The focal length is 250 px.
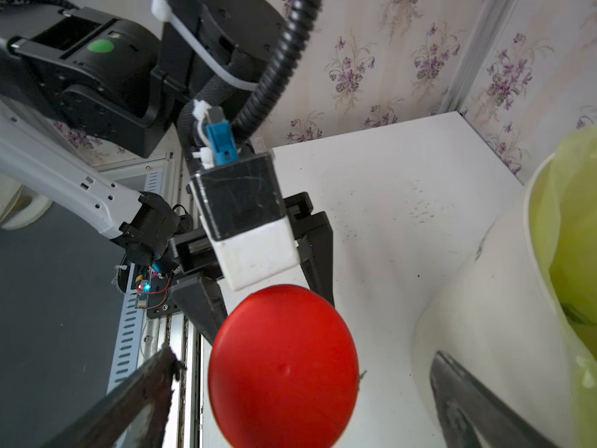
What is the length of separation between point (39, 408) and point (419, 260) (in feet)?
2.149

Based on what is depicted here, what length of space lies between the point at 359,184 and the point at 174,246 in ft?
1.580

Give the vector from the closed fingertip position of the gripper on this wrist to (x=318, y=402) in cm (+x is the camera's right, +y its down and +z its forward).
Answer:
(0.8, 2.2, 1.4)

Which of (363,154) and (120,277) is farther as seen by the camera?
(363,154)

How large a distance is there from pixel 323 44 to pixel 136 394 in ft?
2.113

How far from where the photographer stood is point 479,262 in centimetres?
21.0

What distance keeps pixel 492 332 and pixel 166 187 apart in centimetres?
64.1

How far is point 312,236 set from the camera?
0.185 metres

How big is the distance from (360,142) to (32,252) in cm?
77.3

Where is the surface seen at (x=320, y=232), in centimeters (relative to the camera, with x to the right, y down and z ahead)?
(1.7, 0.5, 18.6)

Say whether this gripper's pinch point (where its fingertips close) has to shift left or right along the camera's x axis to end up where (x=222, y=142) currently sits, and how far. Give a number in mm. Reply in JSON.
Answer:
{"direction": "left", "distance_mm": 33}

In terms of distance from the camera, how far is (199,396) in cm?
38.0

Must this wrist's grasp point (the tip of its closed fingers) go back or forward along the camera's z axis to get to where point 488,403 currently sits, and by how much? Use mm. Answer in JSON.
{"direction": "back", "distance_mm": 28}

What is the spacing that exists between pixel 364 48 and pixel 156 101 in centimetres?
56.6

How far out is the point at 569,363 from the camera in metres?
0.124

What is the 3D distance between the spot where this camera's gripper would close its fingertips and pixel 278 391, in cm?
2.4

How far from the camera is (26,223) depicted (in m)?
0.558

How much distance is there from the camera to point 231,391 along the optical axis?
0.110 metres

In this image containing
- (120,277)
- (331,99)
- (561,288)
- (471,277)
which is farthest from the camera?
(331,99)

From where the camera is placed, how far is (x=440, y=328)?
275 millimetres

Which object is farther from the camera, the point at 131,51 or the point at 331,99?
the point at 331,99

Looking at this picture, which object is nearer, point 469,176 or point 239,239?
point 239,239

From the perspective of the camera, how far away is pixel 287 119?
67.8cm

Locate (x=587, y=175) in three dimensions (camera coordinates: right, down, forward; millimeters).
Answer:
(242, -38, 209)

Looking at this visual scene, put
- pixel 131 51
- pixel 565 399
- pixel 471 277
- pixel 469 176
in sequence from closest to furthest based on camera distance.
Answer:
1. pixel 565 399
2. pixel 131 51
3. pixel 471 277
4. pixel 469 176

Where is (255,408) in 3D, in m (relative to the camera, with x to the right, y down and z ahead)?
(-0.019, 0.074, 0.108)

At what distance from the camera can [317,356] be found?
0.374 feet
